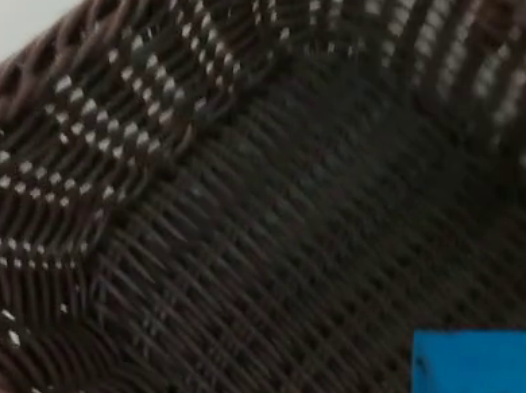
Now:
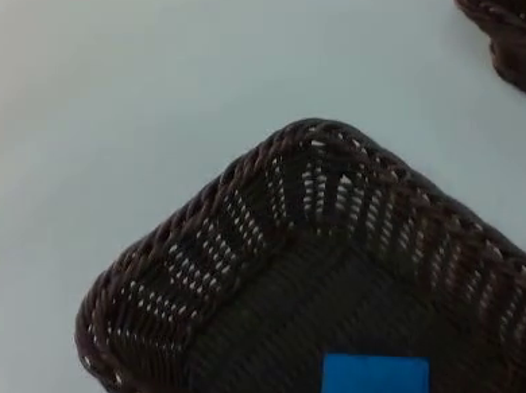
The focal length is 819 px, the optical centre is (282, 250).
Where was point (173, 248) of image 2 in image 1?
[63, 82]
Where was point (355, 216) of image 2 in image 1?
[399, 27]
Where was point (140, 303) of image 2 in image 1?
[3, 182]
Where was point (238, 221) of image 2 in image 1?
[189, 30]
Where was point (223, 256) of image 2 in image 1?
[161, 93]
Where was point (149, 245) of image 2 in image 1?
[14, 78]
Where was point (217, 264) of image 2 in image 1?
[151, 107]
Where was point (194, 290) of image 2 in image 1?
[109, 152]
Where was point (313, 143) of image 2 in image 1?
out of view
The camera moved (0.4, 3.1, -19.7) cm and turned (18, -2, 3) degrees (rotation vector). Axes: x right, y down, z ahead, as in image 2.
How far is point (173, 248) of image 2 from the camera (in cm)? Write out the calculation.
Match in image 1: (63, 82)
Lens distortion: small
With the camera's turn undone = (63, 82) rotated by (-18, 2, -3) degrees = (94, 353)
Parallax in y = 353 − 248 = 105 px
Pixels from centre = 353 − 250 = 103 px
Depth = (focal length × move down − pixels from centre × move ahead) / parallax = (819 × 3.1 − 103 × (-19.7)) / 105 = (2538.9 − (-2029.1)) / 105 = 4568 / 105 = 43.5 cm
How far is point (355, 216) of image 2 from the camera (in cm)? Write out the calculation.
Match in image 1: (399, 27)
Lens distortion: small
With the camera's turn undone = (399, 27) rotated by (-18, 2, -3) degrees = (419, 283)
Parallax in y = 283 − 216 = 67 px
Pixels from centre = 283 − 250 = 33 px
Depth = (focal length × move down − pixels from centre × move ahead) / parallax = (819 × 3.1 − 33 × (-19.7)) / 67 = (2538.9 − (-650.1)) / 67 = 3189 / 67 = 47.6 cm
